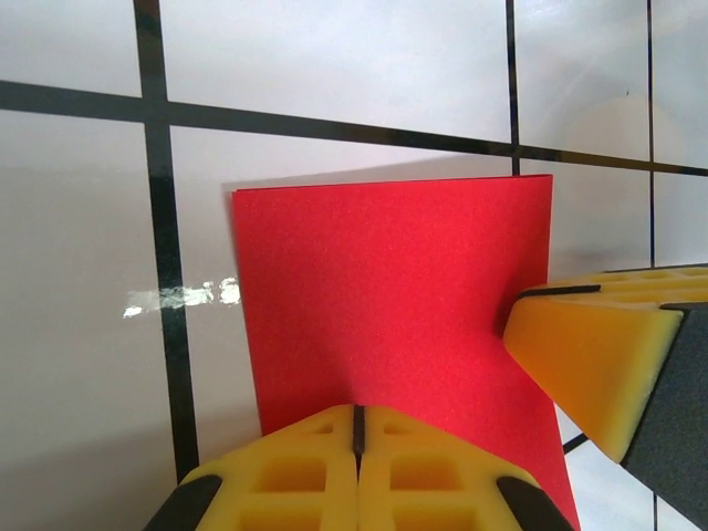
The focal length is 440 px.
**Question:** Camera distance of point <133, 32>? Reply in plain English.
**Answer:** Depth: 7 centimetres.

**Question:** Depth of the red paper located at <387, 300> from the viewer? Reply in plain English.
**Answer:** I'd say 10 centimetres.

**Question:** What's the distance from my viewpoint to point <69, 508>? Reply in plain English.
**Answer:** Looks like 7 centimetres.

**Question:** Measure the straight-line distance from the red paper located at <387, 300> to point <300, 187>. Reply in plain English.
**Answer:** About 3 centimetres apart.

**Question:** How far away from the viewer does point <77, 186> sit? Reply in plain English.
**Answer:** 7 centimetres from the camera.

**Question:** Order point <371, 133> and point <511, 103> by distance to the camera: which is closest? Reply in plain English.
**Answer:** Going with point <371, 133>.

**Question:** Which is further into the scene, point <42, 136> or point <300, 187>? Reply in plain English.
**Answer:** Farther: point <300, 187>

